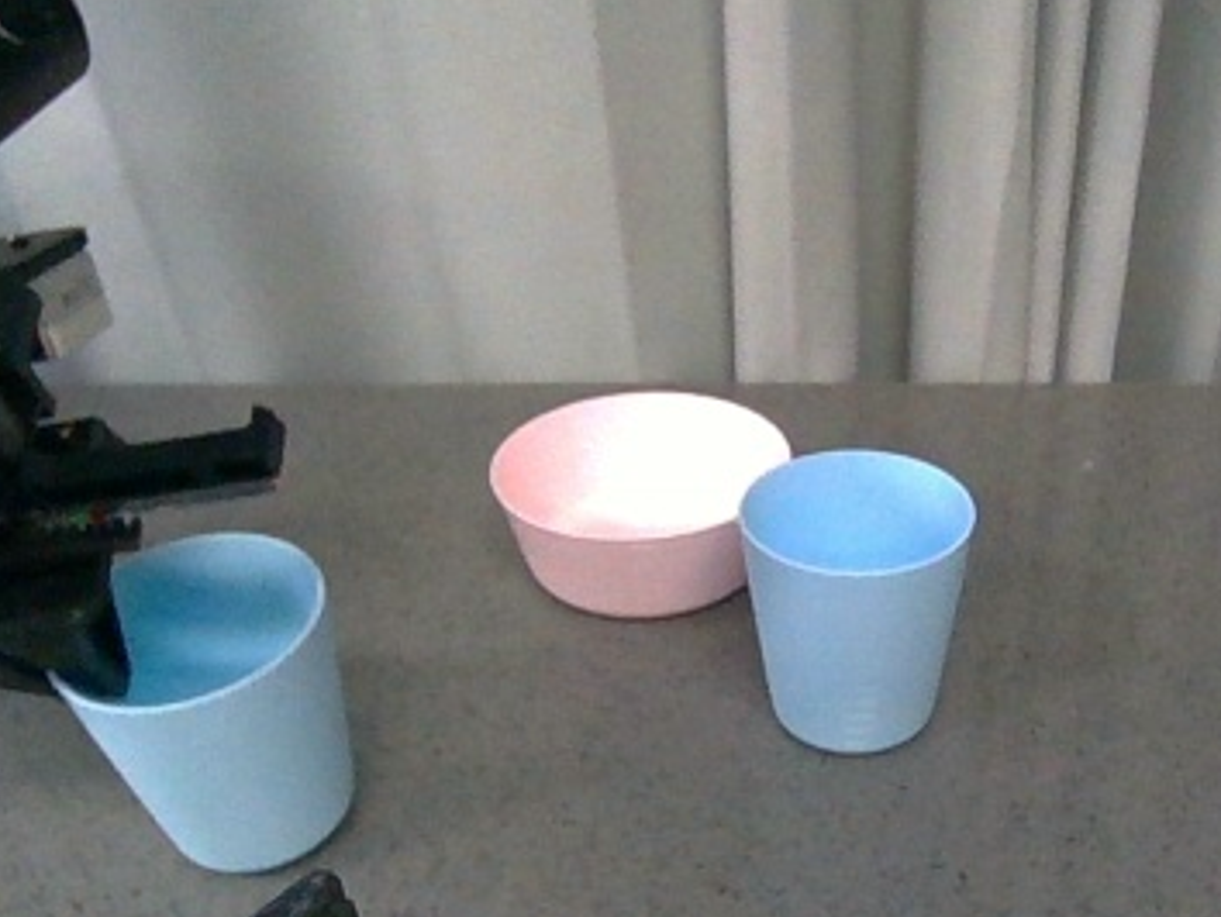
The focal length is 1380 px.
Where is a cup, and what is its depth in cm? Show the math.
Location: (853, 536)
Edges: (812, 743), (870, 452)
Span in pixels = sqrt((870 - 812)^2 + (743 - 452)^2) = 297 px
Physical span: about 10.2 cm
Depth = focal length * physical span / span in pixels = 1380 * 10.2 / 297 = 47.4 cm
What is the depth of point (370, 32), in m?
0.631
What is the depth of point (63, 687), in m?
0.372
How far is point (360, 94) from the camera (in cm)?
65.0
